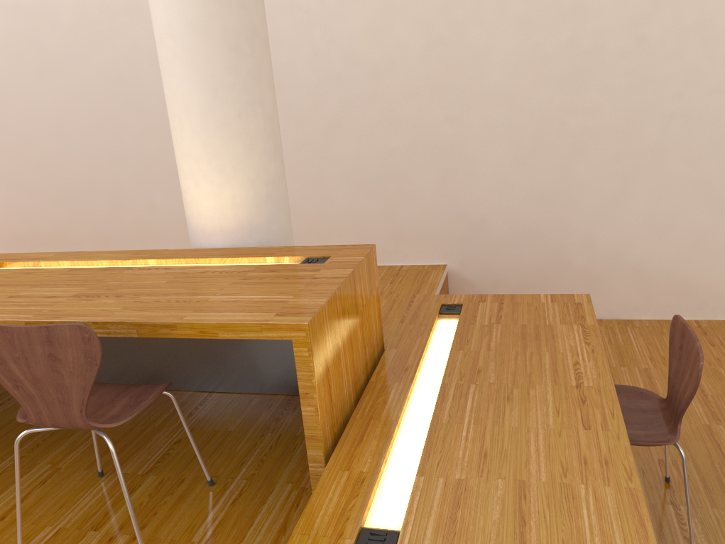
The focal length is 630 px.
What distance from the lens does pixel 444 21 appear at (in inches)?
144

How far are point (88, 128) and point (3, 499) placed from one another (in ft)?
10.1

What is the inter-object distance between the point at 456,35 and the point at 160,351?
2.42m

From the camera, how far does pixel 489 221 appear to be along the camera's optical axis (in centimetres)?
393

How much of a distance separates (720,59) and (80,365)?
3.47m

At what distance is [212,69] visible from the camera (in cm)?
227

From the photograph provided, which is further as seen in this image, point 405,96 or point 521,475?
point 405,96

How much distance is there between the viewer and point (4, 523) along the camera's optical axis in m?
1.89

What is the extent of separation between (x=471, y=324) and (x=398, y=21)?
210 centimetres

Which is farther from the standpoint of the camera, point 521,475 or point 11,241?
point 11,241

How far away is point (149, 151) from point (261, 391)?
2.48 m

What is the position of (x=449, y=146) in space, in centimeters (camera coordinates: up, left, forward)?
(77, -53, 385)

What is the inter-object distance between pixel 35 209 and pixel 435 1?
3278 millimetres

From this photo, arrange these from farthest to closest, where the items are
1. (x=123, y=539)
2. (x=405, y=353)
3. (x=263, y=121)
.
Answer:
(x=263, y=121) > (x=405, y=353) > (x=123, y=539)

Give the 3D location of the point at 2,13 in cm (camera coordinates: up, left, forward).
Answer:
(177, 247, 432)

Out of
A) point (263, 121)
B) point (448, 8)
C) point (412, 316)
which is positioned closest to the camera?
point (263, 121)

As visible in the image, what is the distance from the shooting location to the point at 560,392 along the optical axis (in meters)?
1.89

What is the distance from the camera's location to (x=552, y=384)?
1.94 metres

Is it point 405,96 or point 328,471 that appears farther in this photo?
point 405,96

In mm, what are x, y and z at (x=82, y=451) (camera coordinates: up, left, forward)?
(-642, 1002, 2254)

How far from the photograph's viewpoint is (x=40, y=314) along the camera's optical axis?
183 cm

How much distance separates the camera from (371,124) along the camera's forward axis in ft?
12.9

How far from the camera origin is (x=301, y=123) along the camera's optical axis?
13.2ft
